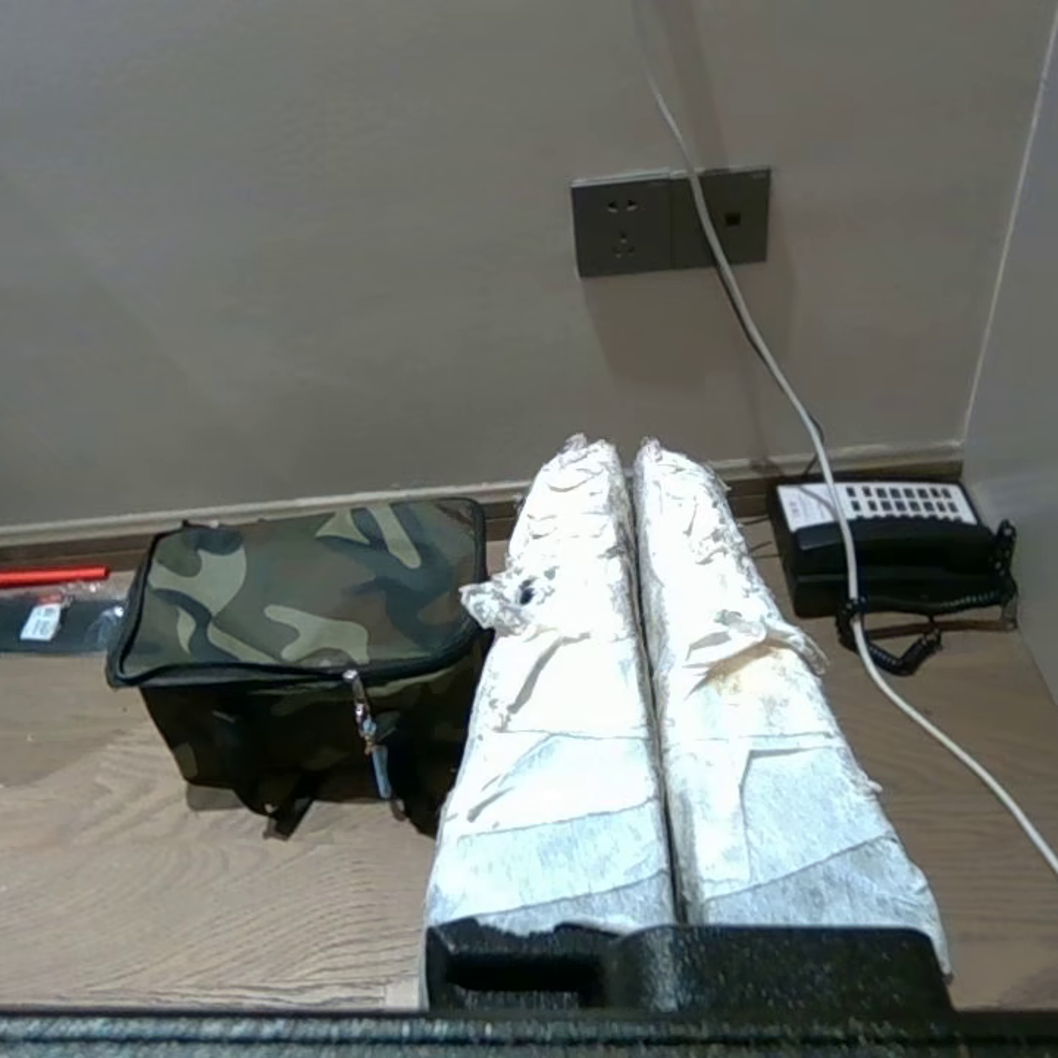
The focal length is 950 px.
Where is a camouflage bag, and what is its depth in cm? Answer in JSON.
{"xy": [301, 644], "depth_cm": 78.5}
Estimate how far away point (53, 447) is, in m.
1.01
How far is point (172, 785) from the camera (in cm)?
89.7
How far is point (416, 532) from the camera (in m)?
0.86
